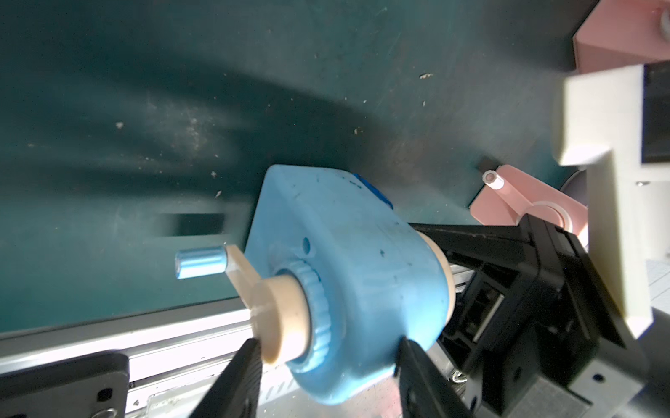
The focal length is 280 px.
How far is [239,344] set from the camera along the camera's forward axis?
188mm

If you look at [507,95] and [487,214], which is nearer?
[507,95]

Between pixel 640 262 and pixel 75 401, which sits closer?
pixel 640 262

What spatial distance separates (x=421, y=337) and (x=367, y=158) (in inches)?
3.54

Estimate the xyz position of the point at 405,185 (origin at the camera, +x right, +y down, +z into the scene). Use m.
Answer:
(0.046, -0.015, 0.188)

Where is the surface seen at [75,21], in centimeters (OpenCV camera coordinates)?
(-6.9, -4.7, 7.2)

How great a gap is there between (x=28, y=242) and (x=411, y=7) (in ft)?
0.551

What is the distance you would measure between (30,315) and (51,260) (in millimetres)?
26

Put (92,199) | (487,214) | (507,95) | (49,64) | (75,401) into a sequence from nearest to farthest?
1. (49,64)
2. (92,199)
3. (75,401)
4. (507,95)
5. (487,214)

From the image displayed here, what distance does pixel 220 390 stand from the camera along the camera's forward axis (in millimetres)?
71

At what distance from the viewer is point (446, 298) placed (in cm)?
10.4

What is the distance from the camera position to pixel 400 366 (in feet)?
0.311

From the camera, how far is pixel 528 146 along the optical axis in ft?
0.842

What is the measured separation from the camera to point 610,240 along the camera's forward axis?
0.101m

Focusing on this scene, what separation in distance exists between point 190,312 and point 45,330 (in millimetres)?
55

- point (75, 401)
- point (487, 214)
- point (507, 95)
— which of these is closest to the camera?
point (75, 401)

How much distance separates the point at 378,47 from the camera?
12.3cm

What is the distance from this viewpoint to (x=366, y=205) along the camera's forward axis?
0.384ft

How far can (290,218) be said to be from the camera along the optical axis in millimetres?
104

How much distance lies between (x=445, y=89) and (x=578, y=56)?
14.3cm

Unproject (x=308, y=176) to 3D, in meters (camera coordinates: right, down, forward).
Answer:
(-0.012, -0.014, 0.123)

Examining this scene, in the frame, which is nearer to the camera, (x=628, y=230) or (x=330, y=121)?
(x=628, y=230)

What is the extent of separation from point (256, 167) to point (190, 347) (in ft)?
0.368
